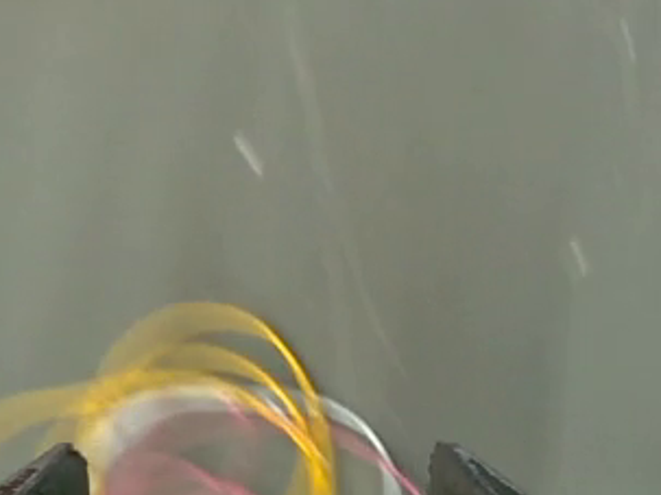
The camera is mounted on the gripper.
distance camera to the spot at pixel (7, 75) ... 333 mm.
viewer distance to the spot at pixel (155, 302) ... 290 mm.
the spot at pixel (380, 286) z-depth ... 265 mm.
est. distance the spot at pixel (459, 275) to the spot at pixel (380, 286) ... 24 mm.
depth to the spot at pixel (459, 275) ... 258 mm.
